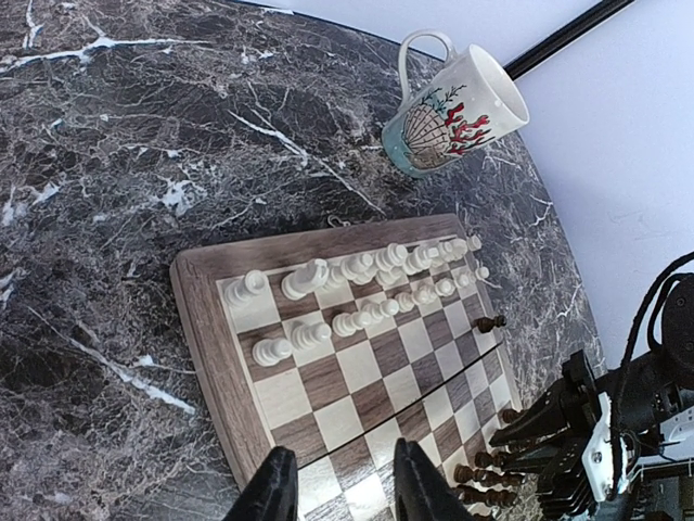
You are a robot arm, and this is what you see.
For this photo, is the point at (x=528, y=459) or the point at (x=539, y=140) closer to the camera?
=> the point at (x=528, y=459)
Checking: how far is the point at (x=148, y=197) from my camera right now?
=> 22.4 cm
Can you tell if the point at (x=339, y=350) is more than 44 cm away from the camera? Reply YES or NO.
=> NO
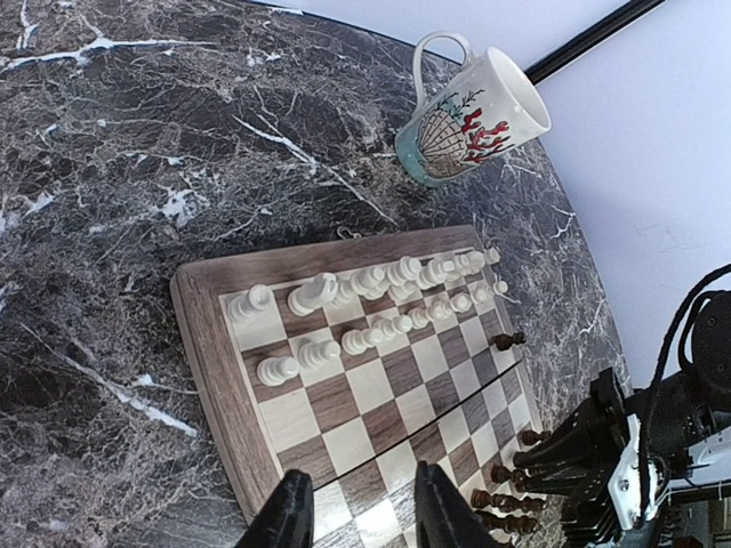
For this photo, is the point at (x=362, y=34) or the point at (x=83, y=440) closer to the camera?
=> the point at (x=83, y=440)
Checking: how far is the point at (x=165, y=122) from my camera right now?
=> 24.5 cm
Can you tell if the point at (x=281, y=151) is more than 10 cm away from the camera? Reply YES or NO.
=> YES
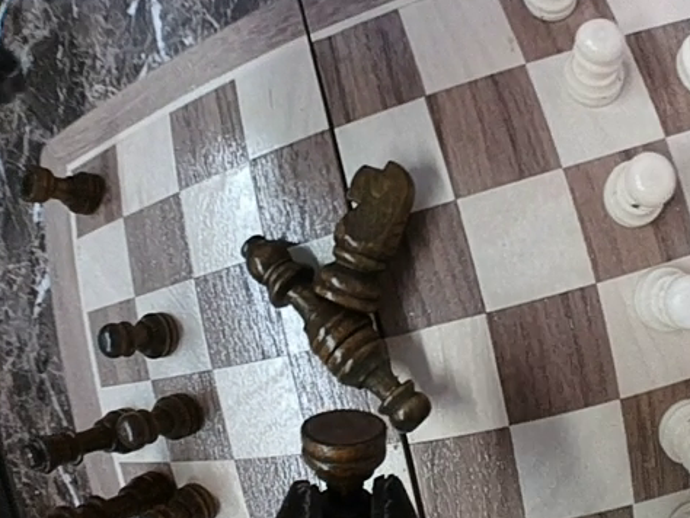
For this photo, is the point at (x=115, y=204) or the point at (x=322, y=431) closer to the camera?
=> the point at (x=322, y=431)
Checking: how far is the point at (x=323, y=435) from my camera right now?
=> 8.6 cm
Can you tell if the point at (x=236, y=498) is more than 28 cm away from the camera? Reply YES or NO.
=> NO
